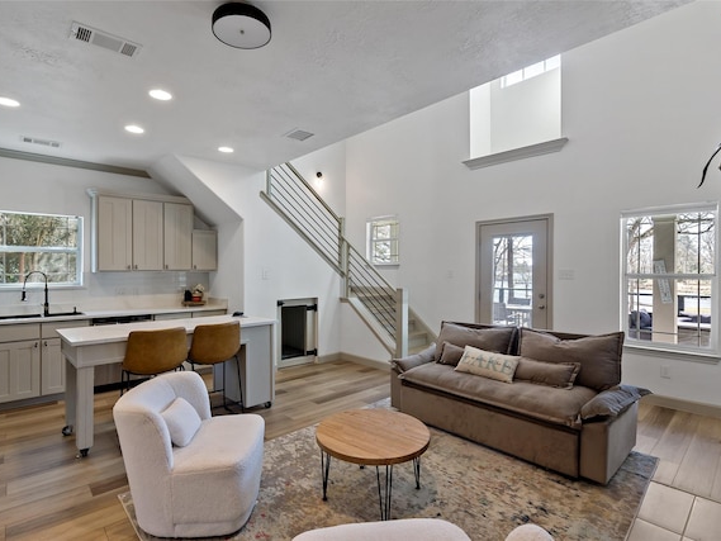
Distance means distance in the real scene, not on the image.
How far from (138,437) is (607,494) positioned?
9.26ft

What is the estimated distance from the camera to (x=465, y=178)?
5511 mm

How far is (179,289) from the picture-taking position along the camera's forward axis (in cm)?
550

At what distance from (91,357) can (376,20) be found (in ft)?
10.1

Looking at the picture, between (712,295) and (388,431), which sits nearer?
(388,431)

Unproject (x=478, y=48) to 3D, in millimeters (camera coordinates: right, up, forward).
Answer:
(710, 1343, 2367)

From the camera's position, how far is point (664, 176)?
4052 mm

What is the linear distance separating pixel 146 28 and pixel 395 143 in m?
4.61

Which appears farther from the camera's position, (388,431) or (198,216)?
(198,216)

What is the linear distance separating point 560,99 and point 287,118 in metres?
3.46

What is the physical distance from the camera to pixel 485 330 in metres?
3.86

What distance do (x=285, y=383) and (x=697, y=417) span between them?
4277 millimetres

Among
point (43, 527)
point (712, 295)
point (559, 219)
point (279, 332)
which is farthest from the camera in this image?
point (279, 332)

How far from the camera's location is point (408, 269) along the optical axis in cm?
614

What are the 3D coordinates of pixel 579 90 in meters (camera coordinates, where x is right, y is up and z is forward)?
(2.53, 2.09, 4.58)

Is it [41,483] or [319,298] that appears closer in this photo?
[41,483]

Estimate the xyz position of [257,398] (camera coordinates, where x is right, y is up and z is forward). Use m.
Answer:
(-1.04, -1.30, 3.87)

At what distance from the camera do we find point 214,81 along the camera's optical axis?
9.07 feet

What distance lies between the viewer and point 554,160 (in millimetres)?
4767

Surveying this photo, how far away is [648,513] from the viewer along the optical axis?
92.3 inches

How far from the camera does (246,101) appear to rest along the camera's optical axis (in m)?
3.12

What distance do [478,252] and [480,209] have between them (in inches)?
23.3

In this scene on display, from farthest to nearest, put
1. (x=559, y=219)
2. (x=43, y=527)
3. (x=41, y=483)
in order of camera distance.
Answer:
(x=559, y=219) → (x=41, y=483) → (x=43, y=527)
